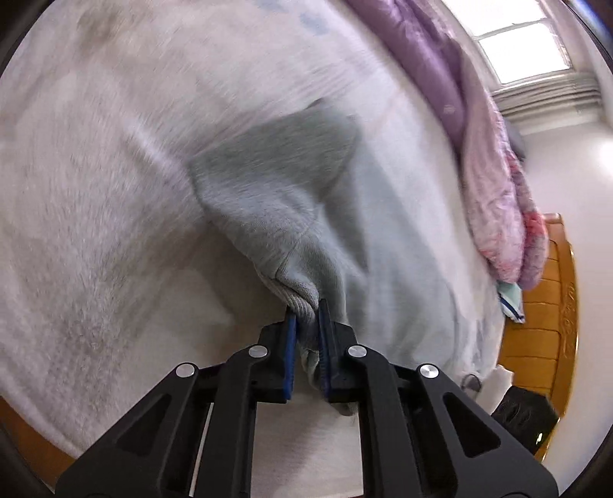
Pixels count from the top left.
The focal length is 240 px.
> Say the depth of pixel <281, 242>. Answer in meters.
Looks like 0.123 m.
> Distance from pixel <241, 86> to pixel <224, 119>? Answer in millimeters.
I'd say 48 mm.
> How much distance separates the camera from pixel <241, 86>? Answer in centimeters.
Roughly 18.7 cm.
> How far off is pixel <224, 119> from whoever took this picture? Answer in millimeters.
I'd estimate 178 mm.
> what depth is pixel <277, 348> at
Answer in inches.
That's 3.2 in.
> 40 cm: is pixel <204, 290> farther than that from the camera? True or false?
False
